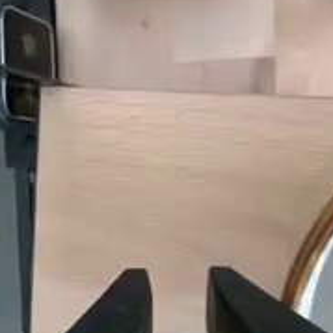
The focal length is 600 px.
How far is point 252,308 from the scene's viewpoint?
0.285ft

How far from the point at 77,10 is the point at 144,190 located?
9.7 cm

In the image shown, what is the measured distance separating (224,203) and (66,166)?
59mm

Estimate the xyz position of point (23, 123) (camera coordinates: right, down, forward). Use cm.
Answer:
(-5.6, -1.7, 23.1)

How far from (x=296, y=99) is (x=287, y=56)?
0.160ft

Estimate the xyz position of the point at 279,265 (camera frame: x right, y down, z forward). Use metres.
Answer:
(0.039, 0.034, 0.210)

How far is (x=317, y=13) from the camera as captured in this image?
250 millimetres

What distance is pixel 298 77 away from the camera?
252 millimetres

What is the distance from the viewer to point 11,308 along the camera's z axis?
115.4cm

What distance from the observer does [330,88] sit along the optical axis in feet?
0.819

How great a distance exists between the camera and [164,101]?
21.6 centimetres

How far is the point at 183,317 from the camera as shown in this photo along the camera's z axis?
0.216 metres

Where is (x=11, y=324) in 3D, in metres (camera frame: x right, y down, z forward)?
(-0.305, 0.311, 1.156)

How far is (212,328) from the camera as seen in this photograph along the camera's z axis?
0.326ft

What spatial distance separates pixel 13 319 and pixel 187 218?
1027 millimetres

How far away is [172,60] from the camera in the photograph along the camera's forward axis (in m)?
0.260

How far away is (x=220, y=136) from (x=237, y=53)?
0.057 m

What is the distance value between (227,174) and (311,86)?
0.209 feet
